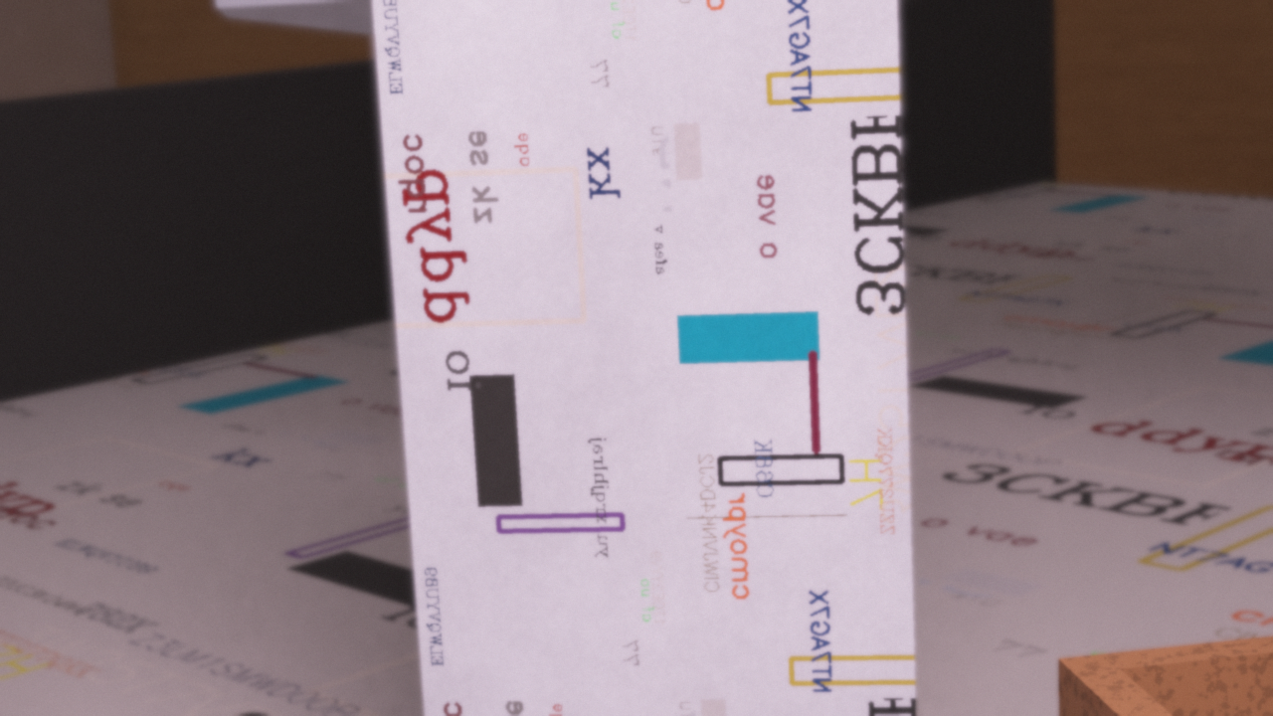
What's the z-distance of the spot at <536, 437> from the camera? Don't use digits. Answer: Thirty-three centimetres
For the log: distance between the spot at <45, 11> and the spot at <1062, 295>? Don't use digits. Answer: Three hundred seventy centimetres
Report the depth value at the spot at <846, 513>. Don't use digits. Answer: Thirty-three centimetres
